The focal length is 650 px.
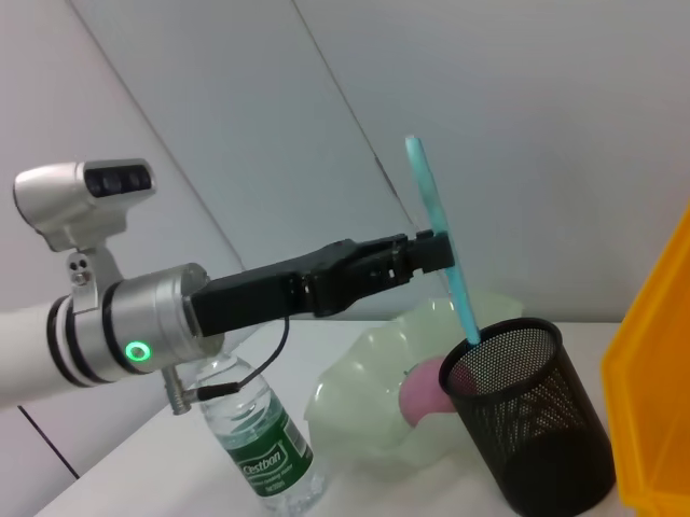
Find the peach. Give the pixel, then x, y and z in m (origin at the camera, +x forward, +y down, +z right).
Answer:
[426, 390], at (0.529, 0.106, 0.060)

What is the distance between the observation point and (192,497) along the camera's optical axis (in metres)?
0.68

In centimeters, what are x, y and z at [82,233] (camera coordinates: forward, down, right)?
(42.1, -1.7, -17.3)

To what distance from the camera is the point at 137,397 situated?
963 millimetres

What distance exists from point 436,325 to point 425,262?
25.9 cm

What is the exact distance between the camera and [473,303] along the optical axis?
61.8cm

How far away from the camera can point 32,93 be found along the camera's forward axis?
2.893ft

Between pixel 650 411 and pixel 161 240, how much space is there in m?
0.78

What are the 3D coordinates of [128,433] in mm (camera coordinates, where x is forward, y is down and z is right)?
(958, 253, -325)

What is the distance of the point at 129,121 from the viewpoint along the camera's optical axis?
955 mm

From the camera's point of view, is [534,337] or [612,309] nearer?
[534,337]

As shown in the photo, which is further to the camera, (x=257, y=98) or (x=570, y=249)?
(x=257, y=98)

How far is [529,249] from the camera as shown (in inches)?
23.79

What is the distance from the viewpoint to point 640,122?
0.47m

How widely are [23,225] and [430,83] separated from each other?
0.60 metres

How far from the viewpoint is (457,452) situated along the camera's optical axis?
52.3cm

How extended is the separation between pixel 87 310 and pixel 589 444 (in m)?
0.32

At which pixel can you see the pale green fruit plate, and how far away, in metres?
[356, 388], 0.630 metres

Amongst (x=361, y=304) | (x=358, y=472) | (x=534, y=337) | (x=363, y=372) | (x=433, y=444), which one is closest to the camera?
(x=534, y=337)
